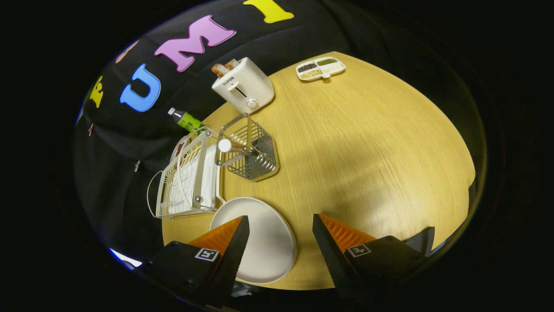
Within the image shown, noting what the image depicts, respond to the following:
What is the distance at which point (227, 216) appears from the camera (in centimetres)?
24.8

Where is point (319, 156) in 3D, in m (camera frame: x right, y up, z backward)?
(0.064, 0.010, -0.226)

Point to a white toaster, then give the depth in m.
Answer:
[243, 85], 0.293 m

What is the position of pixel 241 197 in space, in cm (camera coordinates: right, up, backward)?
(-6.9, -7.2, -23.4)

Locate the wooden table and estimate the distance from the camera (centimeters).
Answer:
(368, 151), 18.5 centimeters

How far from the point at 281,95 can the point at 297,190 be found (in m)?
0.310

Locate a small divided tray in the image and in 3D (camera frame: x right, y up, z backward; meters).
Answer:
(320,68), at (0.119, 0.317, -0.319)

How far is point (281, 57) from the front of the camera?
1.637ft

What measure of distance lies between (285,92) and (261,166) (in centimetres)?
28.0

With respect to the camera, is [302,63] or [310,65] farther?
[302,63]

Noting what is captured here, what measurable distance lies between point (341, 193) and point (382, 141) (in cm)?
11.5

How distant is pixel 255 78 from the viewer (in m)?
0.296

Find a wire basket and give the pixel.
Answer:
(253, 151)

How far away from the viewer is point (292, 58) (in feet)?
1.677

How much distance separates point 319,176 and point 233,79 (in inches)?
12.30

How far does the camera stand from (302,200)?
0.679 feet

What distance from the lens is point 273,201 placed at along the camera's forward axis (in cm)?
23.1

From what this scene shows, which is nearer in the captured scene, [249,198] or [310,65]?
[249,198]

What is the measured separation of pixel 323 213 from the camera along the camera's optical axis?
18.0 cm

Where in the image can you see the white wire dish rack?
(188, 180)

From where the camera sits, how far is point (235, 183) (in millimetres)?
299

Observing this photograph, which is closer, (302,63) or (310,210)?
(310,210)

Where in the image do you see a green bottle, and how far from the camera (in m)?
(186,120), 0.408 m
